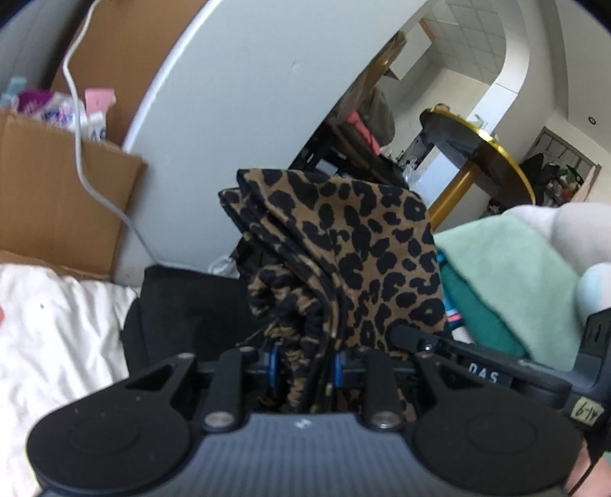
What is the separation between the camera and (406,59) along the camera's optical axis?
217.7cm

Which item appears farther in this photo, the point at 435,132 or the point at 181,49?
the point at 435,132

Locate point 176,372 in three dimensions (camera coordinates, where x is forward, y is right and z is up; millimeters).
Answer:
(80, -40, -33)

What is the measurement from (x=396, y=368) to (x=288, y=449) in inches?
2.20

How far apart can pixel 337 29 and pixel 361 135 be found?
1.177 feet

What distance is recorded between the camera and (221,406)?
0.065 m

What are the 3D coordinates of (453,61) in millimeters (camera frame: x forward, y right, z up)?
(2274, 1753, 2445)

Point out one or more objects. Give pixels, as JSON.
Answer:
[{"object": "cardboard box", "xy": [57, 207]}, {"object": "leopard-print garment", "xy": [355, 245]}]

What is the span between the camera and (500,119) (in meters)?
1.473

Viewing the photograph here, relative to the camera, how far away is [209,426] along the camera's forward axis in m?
0.057

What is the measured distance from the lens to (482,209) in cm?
222.6

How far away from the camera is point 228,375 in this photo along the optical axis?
0.081 m

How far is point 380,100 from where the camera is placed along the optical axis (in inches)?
34.72

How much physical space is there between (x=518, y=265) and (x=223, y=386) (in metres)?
0.308

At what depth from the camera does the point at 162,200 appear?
380 mm

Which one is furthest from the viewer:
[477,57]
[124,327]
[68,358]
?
[477,57]

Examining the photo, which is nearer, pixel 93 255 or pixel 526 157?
pixel 93 255

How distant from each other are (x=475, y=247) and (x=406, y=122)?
325.9 centimetres
